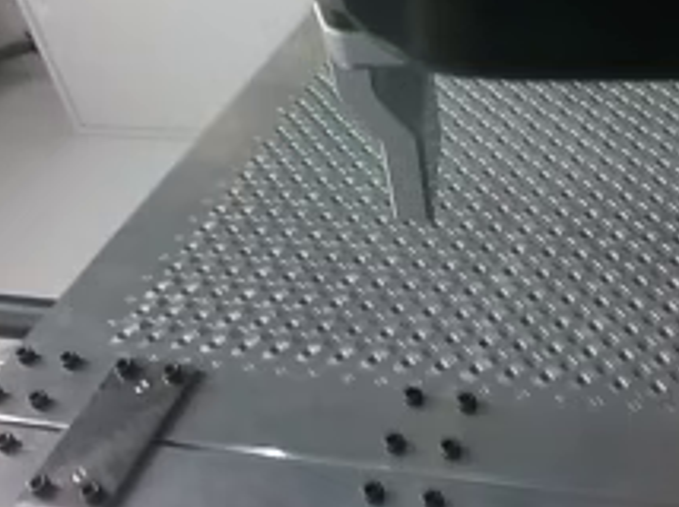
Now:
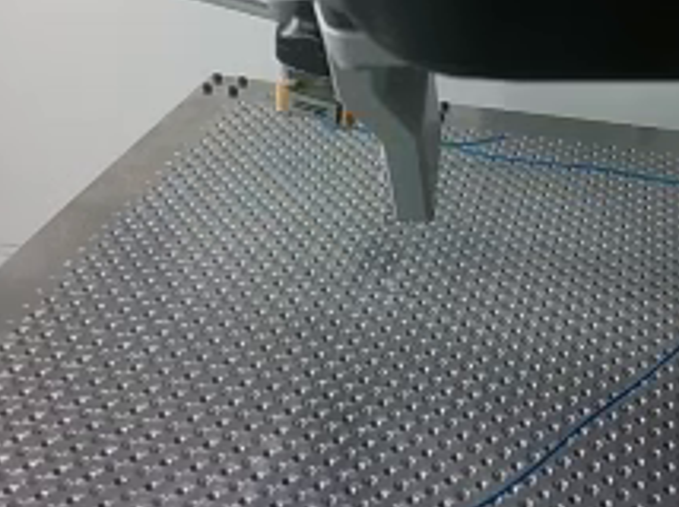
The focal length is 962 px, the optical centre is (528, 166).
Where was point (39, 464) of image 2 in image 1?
[285, 296]
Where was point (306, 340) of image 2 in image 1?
[528, 161]
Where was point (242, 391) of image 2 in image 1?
[472, 214]
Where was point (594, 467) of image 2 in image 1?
out of view
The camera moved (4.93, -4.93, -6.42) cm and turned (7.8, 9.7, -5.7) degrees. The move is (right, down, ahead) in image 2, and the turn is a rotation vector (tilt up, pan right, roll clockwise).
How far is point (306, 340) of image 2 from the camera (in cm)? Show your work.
Match in image 1: (528, 161)
Lens distortion: small
With the camera's turn undone = (528, 161) rotated by (-7.8, -9.7, 5.7) degrees = (357, 285)
Disparity in y = 285 − 340 = -55 px
Pixels from centre = 285 − 166 = 119 px
Depth = (focal length × move down − pixels from centre × move ahead) / disparity = (962 × (-4.93) − 119 × (-6.42)) / (-55) = (-4742.66 − (-763.98)) / (-55) = -3978.68 / (-55) = 72.3 cm
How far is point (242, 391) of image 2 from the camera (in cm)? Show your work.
Match in image 1: (472, 214)
Lens distortion: small
With the camera's turn undone = (472, 214) rotated by (-7.8, -9.7, 5.7) degrees = (292, 336)
Disparity in y = 336 − 391 = -55 px
Pixels from centre = 336 − 166 = 170 px
Depth = (focal length × move down − pixels from centre × move ahead) / disparity = (962 × (-4.93) − 170 × (-6.42)) / (-55) = (-4742.66 − (-1091.4)) / (-55) = -3651.26 / (-55) = 66.4 cm
